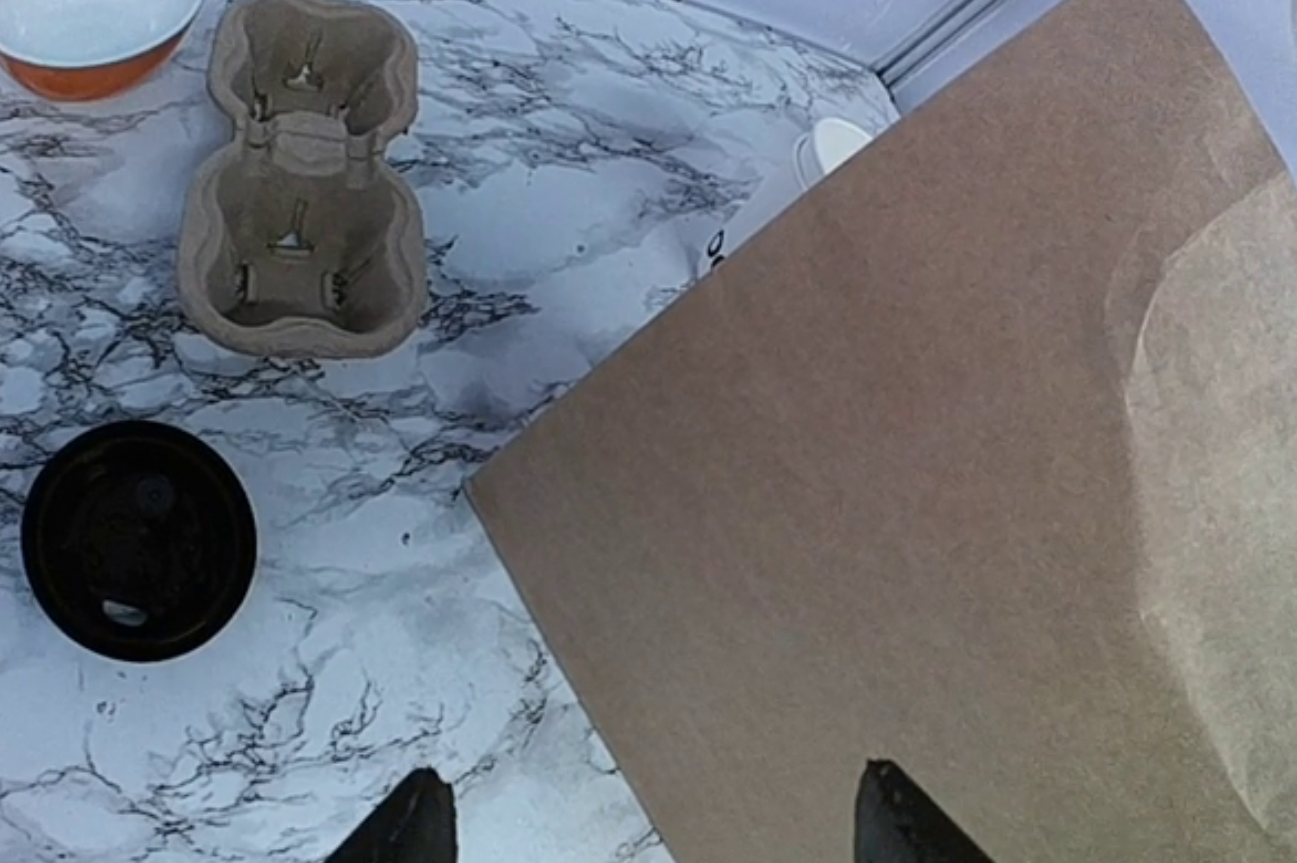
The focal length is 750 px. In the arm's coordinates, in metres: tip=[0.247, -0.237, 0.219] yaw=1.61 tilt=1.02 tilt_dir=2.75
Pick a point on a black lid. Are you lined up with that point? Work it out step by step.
Black lid: pixel (138, 521)
Where the gripper would land if lowered straight down: (346, 760)
Gap right in the picture: about -0.093 m
Gap up in the picture: about 0.078 m
Picture right, in the arm's axes = (cos(yaw), sin(yaw)) = (cos(1.61), sin(1.61)) = (-0.039, 0.999)
Picture up, in the arm's axes = (-sin(yaw), cos(yaw)) = (-0.999, -0.039)
Move = gap right * picture right + gap up * picture up = -0.093 * (-0.039, 0.999) + 0.078 * (-0.999, -0.039) = (-0.074, -0.096) m
New position = tip + move = (0.247, -0.237) + (-0.074, -0.096) = (0.173, -0.333) m
Length of the move = sqrt((-0.074)^2 + (-0.096)^2) = 0.121 m
Lined up (within 0.02 m)? 0.121 >= 0.02, so no
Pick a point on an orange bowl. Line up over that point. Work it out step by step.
Orange bowl: pixel (89, 1)
Where the gripper would land if lowered straight down: (346, 760)
Gap right in the picture: about -0.214 m
Gap up in the picture: about 0.319 m
Picture right, in the arm's axes = (cos(yaw), sin(yaw)) = (cos(1.61), sin(1.61)) = (-0.039, 0.999)
Picture up, in the arm's axes = (-sin(yaw), cos(yaw)) = (-0.999, -0.039)
Move = gap right * picture right + gap up * picture up = -0.214 * (-0.039, 0.999) + 0.319 * (-0.999, -0.039) = (-0.310, -0.226) m
New position = tip + move = (0.247, -0.237) + (-0.310, -0.226) = (-0.063, -0.463) m
Length of the move = sqrt((-0.310)^2 + (-0.226)^2) = 0.384 m
Lined up to begin with (within 0.02 m)? 0.384 >= 0.02, so no
